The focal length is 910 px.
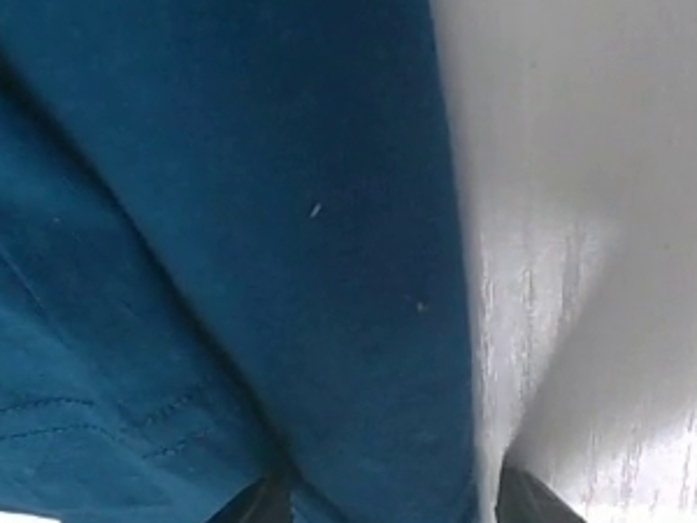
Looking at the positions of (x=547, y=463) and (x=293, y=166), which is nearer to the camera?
(x=293, y=166)

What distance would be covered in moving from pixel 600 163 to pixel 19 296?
9.3cm

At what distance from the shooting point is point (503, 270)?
0.426 ft

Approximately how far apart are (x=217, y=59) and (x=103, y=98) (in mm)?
20

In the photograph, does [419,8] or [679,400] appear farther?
[679,400]

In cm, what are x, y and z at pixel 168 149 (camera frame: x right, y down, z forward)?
(-2.4, -1.5, 12.7)

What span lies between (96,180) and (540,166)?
0.065 m

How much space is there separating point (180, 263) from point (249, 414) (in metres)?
0.029

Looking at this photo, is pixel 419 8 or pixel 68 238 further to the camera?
pixel 68 238

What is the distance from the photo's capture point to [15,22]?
0.415 feet

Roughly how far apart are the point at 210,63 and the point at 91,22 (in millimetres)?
17

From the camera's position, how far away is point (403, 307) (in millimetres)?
128

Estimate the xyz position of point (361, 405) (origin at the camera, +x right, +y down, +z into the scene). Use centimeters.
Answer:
(0.2, 2.2, 13.7)

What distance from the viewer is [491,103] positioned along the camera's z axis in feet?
0.384

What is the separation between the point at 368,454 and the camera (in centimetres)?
14.1

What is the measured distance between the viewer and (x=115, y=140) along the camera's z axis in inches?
5.14

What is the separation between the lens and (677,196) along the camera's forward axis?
0.378 ft

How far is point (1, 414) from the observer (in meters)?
0.171

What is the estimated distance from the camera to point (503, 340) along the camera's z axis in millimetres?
137

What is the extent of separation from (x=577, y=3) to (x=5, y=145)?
0.269 feet

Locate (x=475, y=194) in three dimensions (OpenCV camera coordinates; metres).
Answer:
(0.018, -0.009, 0.125)
